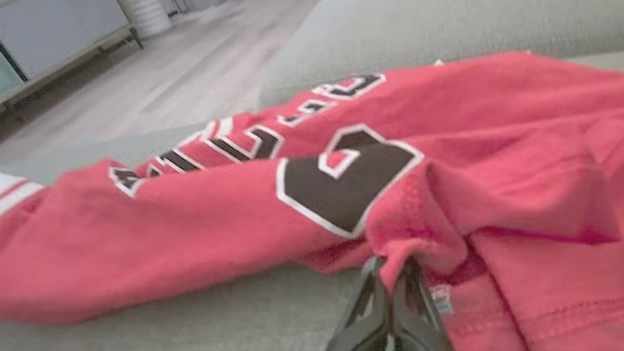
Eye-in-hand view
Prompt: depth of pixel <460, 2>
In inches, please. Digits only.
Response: 19.6

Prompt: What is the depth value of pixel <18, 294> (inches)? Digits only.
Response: 6.6

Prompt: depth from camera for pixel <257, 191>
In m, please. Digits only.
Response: 0.138

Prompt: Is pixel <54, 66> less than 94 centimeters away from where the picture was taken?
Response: No.

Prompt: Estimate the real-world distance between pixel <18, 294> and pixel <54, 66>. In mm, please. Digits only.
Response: 2545

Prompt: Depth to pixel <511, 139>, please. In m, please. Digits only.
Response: 0.136

